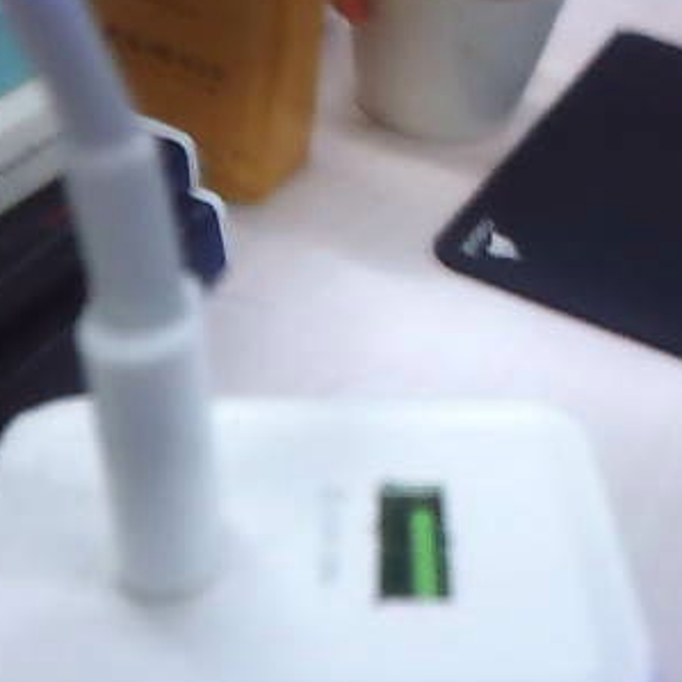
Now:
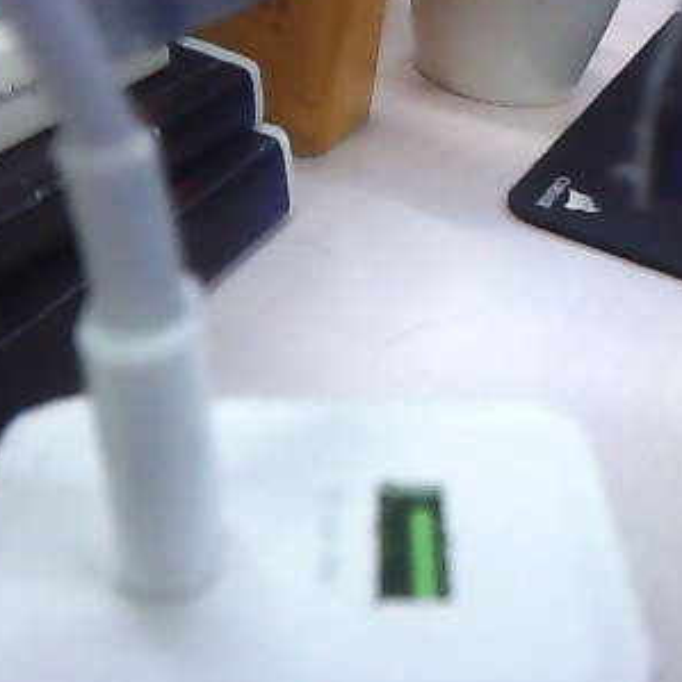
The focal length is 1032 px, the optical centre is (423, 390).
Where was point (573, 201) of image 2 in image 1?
[495, 245]
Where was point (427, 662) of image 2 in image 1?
on the gripper
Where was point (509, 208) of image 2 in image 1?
[435, 255]
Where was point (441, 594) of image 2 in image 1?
on the gripper
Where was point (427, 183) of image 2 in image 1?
[359, 230]
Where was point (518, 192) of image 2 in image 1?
[444, 238]
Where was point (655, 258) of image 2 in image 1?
[567, 303]
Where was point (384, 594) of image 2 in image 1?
on the gripper
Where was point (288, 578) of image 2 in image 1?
on the gripper
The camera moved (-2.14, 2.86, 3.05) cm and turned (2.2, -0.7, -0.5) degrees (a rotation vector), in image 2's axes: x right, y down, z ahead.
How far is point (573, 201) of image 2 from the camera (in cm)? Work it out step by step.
Match in image 1: (495, 245)
Lens distortion: small
Without the rotation = (495, 245) rotated by (-2.2, 0.7, 0.5) degrees = (508, 286)
Parallax in y = 286 - 201 = 85 px
Pixels from centre = 286 - 390 = -104 px
Depth = (focal length * move down - pixels from centre * move ahead) / parallax = (1032 * 2.86 - (-104) * 3.05) / 85 = (2951.52 - (-317.2)) / 85 = 3268.72 / 85 = 38.5 cm
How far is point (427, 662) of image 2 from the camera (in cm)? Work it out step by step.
Match in image 1: it moves with the camera, so can't triangulate
Depth by eye ~ 5.6 cm
